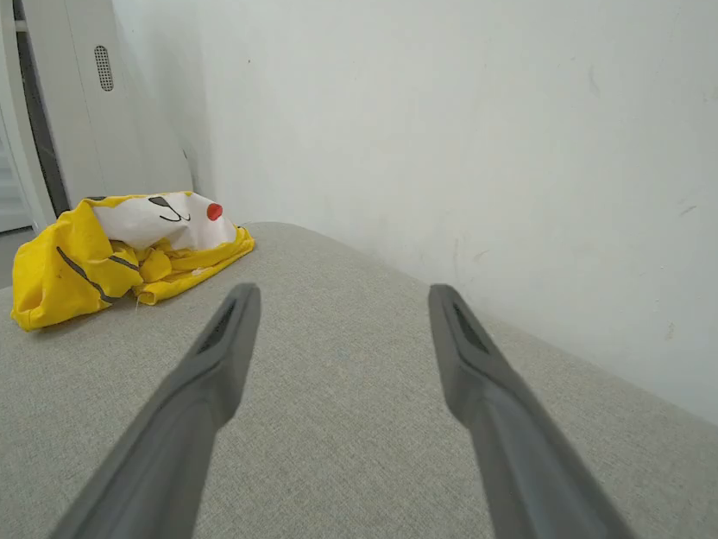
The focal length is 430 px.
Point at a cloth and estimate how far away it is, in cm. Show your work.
Position in the image: (144, 244)
Opposite edges: (115, 197), (136, 296)
Size in the image = √((136 − 115)² + (296 − 197)²) = 101 px
Actual size ≈ 9.3 cm
Distance from the camera = focal length × actual size / size in the image = 430 × 9.3 / 101 = 39.6 cm
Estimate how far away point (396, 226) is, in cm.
68.0
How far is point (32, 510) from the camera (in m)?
0.222
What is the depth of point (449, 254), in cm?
61.9
